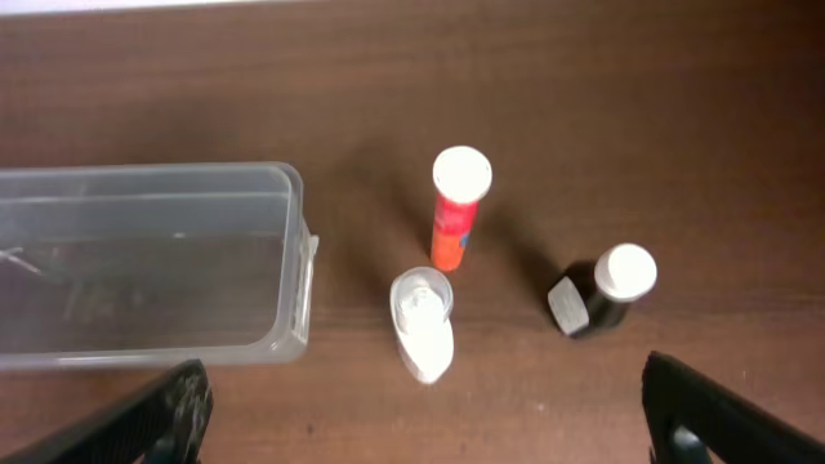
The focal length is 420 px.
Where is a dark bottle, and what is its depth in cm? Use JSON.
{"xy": [602, 284], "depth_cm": 26.0}
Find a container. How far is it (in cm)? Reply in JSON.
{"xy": [159, 253], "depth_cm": 37.3}
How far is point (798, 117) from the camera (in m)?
0.435
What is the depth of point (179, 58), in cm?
47.6
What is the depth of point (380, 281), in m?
0.363
